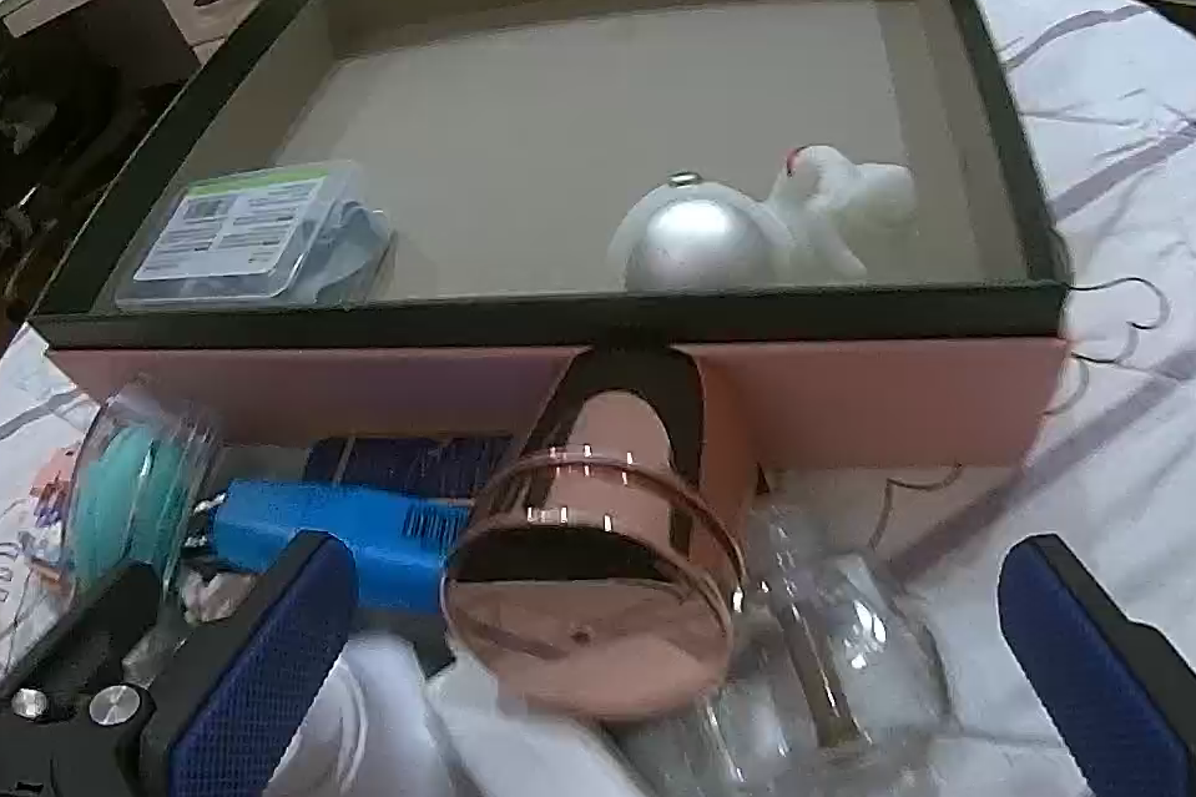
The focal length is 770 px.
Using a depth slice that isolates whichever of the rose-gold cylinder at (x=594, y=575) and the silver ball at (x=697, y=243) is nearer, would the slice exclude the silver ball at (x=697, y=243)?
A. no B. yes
B
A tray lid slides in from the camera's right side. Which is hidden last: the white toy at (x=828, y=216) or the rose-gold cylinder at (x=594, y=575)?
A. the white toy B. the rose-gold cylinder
B
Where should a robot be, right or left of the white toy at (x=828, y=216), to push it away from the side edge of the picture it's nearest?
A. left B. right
B
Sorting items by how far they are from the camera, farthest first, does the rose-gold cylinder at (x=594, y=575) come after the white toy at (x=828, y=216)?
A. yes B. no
A
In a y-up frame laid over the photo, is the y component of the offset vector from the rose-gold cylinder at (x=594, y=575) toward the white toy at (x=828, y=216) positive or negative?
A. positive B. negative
A
